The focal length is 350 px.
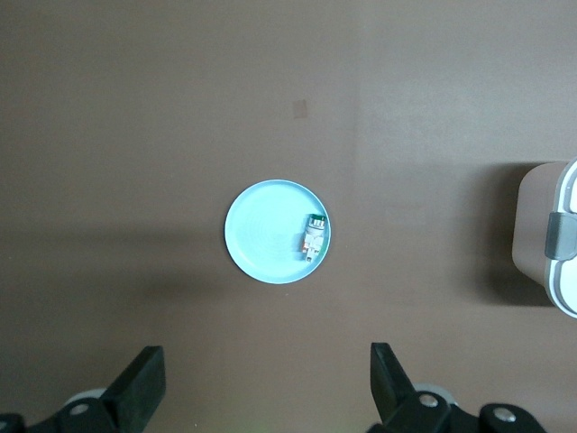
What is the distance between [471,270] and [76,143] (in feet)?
2.444

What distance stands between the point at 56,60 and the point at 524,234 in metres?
0.840

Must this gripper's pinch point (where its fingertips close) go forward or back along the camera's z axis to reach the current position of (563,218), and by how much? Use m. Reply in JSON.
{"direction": "forward", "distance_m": 0.295}

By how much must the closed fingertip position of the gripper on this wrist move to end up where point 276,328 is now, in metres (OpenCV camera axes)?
(-0.019, 0.142, 0.492)

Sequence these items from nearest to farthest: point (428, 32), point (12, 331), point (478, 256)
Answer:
point (428, 32)
point (478, 256)
point (12, 331)

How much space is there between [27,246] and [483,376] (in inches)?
35.19

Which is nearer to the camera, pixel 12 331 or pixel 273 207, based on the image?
pixel 273 207

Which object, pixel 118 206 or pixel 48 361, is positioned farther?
pixel 48 361

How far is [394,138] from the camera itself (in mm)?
598

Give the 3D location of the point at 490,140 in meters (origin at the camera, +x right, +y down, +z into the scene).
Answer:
(0.341, -0.137, 0.593)

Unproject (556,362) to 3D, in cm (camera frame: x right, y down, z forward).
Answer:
(49.5, 26.5, 64.7)

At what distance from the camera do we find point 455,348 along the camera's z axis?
0.650 m

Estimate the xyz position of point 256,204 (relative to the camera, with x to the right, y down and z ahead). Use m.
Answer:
(-0.062, -0.028, 0.619)

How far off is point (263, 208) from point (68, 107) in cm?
38.5

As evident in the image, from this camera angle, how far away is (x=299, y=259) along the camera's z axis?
63.1cm

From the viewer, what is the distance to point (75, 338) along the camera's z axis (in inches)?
26.49

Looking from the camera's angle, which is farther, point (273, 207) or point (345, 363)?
point (345, 363)

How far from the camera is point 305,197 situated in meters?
0.613

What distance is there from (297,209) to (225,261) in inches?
6.40

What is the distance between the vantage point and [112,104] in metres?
0.605

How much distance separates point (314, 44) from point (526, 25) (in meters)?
0.347

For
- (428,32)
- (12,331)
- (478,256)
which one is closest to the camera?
(428,32)

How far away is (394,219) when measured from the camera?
61.9cm

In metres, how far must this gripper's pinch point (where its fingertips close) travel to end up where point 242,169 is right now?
0.481

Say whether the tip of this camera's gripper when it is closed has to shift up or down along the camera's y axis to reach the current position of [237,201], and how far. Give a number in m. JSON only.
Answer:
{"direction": "up", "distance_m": 0.095}

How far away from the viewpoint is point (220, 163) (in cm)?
61.4

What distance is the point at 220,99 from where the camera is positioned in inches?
23.53
